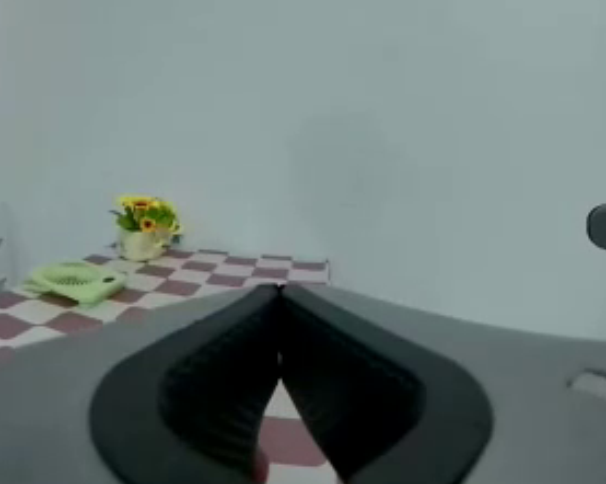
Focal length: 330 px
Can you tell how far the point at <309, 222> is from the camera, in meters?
0.888 m
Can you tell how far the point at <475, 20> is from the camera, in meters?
0.722 m
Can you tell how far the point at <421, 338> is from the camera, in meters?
0.086 m
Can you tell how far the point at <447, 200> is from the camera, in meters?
0.856 m
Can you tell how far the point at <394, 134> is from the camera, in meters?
0.817 m
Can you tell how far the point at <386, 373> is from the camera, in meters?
0.077 m
